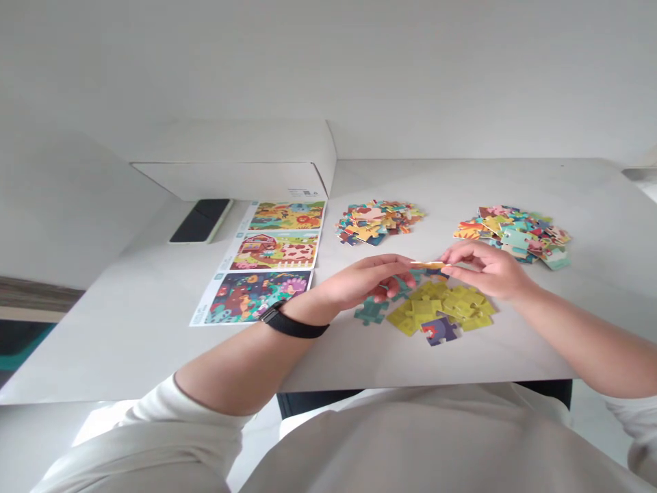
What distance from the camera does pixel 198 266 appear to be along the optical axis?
1.824 feet

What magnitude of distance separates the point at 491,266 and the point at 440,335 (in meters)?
0.169

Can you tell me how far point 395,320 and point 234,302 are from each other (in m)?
0.281

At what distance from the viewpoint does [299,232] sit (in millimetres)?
512

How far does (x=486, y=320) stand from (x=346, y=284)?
248 millimetres

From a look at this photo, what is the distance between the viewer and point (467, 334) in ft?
0.931

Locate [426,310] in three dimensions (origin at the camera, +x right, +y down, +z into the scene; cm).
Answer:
(15.8, 14.0, 32.0)

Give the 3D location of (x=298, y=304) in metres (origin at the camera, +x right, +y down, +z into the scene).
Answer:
(-0.033, 0.096, 0.289)

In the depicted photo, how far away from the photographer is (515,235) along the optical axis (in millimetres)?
344

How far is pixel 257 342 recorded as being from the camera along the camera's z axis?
0.940 feet

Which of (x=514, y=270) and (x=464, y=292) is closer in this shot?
(x=514, y=270)

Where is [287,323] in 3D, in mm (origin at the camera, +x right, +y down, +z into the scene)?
(-46, 125, 287)

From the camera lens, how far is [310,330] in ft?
0.971

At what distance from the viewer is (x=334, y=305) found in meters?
0.288

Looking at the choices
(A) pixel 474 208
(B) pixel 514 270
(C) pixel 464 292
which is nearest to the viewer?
(B) pixel 514 270

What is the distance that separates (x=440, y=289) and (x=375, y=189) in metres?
0.374

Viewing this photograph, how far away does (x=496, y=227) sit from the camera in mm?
370

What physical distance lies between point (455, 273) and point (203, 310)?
429 mm

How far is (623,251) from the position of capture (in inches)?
10.96

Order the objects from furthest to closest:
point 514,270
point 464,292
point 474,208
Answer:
point 474,208, point 464,292, point 514,270

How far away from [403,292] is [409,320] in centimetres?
6.5

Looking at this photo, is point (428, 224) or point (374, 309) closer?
point (374, 309)

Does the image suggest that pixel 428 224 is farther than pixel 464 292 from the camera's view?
Yes
